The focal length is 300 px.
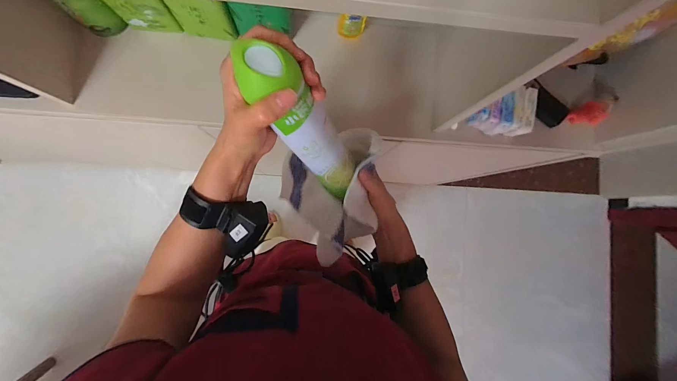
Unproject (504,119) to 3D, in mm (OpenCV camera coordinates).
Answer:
(283, -121, 505)

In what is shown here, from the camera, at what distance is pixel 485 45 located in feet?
1.403

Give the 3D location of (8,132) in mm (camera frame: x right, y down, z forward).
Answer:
(-1392, -246, 1249)

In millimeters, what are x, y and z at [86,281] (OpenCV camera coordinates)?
(-1223, 440, 1437)

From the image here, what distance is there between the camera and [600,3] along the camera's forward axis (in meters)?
0.233

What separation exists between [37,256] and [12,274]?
117 millimetres

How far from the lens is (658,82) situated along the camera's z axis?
56.1 cm

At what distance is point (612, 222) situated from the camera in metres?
1.708

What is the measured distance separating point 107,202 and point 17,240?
37.3cm

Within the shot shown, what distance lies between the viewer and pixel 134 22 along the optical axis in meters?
0.492

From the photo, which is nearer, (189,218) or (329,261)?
(189,218)

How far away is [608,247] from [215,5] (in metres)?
2.160

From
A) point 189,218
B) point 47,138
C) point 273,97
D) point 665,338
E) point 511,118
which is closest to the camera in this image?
point 273,97

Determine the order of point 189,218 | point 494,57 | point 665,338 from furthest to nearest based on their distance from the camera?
point 665,338 → point 494,57 → point 189,218

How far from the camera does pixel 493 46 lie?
415 millimetres

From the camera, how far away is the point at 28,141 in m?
1.278

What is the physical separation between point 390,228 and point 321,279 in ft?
0.413

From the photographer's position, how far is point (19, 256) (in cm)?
132.9

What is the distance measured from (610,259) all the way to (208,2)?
2179 millimetres

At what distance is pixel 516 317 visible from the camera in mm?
1704

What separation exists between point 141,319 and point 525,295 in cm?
195.6

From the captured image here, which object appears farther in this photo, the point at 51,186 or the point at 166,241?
the point at 51,186

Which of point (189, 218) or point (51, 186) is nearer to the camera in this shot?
point (189, 218)
